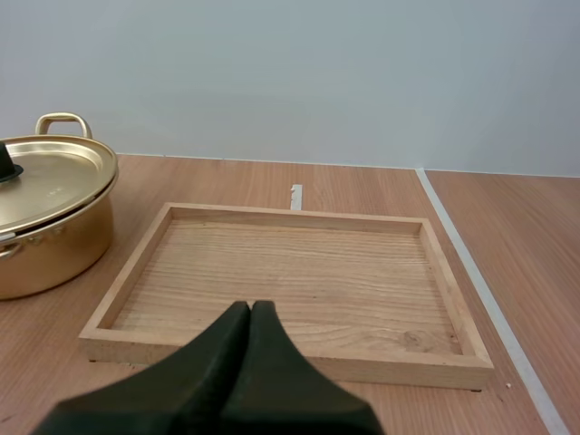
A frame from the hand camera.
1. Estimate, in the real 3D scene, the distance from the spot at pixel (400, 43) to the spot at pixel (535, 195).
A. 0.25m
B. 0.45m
A
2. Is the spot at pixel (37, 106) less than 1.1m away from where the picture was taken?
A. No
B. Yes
B
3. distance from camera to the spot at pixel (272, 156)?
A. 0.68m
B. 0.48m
B
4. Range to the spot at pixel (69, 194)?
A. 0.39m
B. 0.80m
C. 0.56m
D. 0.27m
D
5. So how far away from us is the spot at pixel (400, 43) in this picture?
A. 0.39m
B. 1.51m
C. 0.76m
A
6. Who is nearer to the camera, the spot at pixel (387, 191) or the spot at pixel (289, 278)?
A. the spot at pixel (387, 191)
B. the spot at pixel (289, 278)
B
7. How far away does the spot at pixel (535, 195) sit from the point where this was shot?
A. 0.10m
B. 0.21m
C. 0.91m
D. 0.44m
D
